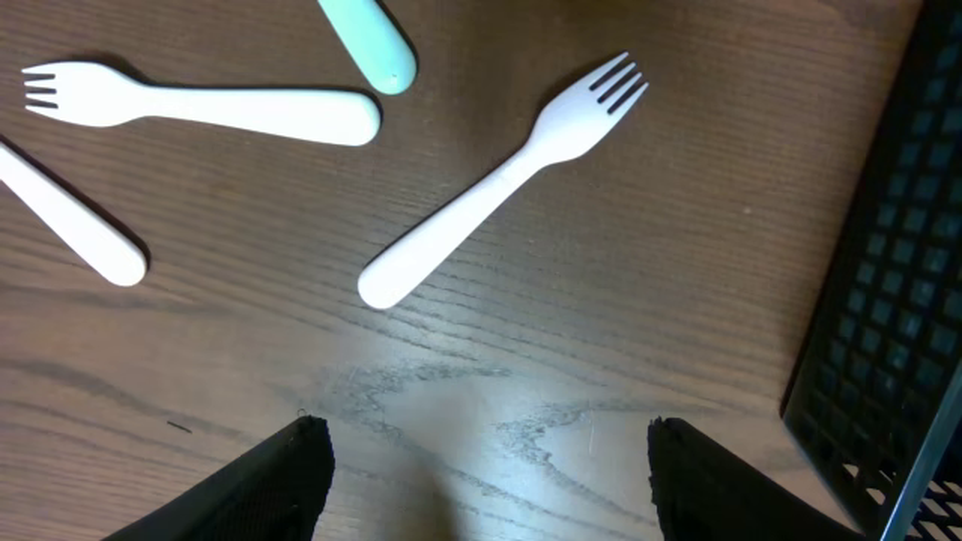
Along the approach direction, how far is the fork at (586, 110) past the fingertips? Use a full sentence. In the pointing direction, the distance still to close between the jaws and the fork at (586, 110) is 0.143 m.
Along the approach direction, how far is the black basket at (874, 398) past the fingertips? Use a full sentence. In the pointing direction, the distance still to close between the jaws and the black basket at (874, 398) is 0.074 m.
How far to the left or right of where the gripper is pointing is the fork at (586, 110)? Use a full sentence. The side-to-side move that centers the gripper on the fork at (586, 110) is 0.043 m right.
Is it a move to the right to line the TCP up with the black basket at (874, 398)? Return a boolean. true
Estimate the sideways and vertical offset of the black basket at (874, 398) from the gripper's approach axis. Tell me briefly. It's 0.149 m right and 0.052 m down.
